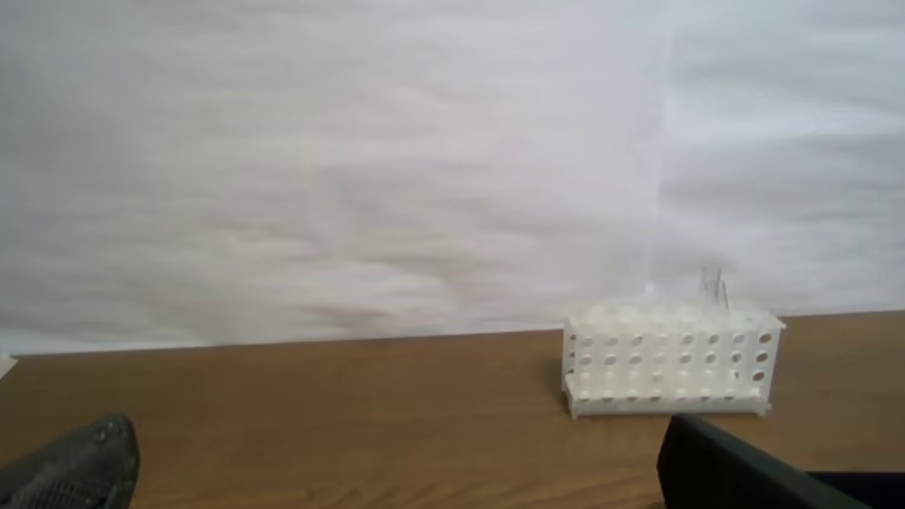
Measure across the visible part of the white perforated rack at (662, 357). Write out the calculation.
Real size ≈ 18.4 cm
Edge pixels: (563, 353), (776, 350)
Size in the image = √((776 − 563)² + (353 − 350)²) = 213 px
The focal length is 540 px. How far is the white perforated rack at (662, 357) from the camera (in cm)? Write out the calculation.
Distance = focal length × real size ÷ size in the image = 540 × 18.4 ÷ 213 = 46.6 cm
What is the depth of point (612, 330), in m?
0.48
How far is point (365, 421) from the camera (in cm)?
52.3
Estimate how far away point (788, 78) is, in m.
0.59
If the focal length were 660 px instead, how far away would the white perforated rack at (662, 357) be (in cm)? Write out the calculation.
Distance = focal length × real size ÷ size in the image = 660 × 18.4 ÷ 213 = 57.0 cm
